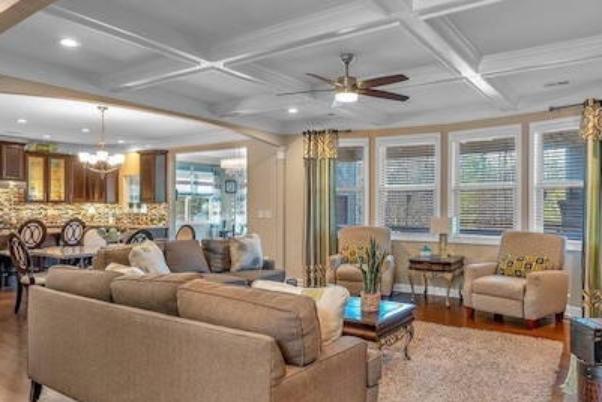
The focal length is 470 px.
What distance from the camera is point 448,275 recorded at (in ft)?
20.2

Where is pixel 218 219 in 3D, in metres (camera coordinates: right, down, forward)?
(-2.14, 0.50, 12.25)

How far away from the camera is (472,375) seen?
3577mm

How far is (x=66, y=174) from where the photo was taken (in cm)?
1006

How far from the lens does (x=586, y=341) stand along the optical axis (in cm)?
250

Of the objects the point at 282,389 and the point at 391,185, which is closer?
the point at 282,389

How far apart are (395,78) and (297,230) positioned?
444cm

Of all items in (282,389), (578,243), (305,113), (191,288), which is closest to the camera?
(282,389)

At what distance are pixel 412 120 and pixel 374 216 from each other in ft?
5.15

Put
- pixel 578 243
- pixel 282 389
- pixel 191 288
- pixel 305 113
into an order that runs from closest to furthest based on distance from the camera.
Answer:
pixel 282 389
pixel 191 288
pixel 578 243
pixel 305 113

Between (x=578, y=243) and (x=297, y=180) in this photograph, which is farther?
(x=297, y=180)

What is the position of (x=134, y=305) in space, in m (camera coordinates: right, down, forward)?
(-0.92, 0.58, 2.60)

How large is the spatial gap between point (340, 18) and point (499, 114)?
370 cm

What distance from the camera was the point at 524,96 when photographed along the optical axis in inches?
230

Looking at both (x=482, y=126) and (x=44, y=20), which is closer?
(x=44, y=20)

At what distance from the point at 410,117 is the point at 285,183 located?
2.38m

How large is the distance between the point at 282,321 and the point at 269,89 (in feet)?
12.7

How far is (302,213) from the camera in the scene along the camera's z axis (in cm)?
787

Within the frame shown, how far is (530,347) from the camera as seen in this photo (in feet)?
14.2

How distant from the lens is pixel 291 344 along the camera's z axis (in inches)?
82.5

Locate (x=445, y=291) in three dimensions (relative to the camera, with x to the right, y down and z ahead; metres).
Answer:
(2.08, 1.31, 6.75)

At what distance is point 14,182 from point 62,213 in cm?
128

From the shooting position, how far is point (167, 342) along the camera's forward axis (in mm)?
2268
